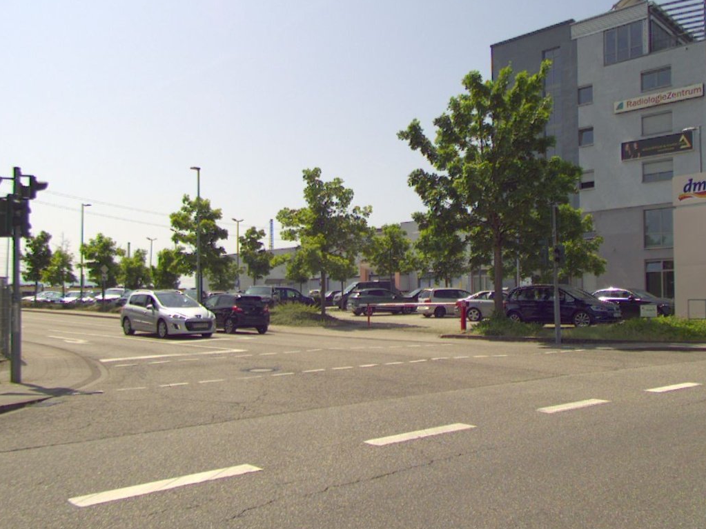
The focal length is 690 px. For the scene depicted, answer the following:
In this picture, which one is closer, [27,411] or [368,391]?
[27,411]

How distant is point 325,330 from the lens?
26.4 metres

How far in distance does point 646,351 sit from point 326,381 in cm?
1054

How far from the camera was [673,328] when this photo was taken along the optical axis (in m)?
20.7

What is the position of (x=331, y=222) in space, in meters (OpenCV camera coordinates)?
(-0.95, -1.80, 30.69)

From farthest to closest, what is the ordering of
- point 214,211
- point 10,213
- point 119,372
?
point 214,211 > point 119,372 > point 10,213

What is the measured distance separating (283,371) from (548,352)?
25.1 feet

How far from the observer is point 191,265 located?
124 ft

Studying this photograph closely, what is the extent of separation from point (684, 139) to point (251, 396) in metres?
41.2

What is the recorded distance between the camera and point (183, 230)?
37.7 metres

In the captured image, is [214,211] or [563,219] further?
[214,211]

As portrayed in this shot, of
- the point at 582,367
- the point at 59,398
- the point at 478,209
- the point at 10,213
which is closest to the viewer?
the point at 59,398

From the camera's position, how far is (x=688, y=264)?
23602 mm

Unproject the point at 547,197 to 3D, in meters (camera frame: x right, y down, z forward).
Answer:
(6.36, -2.10, 22.61)

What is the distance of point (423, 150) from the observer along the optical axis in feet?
81.8

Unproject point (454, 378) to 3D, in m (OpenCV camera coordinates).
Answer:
(1.73, 1.87, 11.65)

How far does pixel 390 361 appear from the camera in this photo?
1402 cm

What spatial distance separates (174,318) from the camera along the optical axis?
849 inches

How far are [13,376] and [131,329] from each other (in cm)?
1281

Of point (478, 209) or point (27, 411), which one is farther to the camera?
point (478, 209)

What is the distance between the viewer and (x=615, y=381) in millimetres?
11395

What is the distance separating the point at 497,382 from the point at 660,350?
931 cm

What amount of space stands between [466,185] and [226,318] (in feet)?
31.9
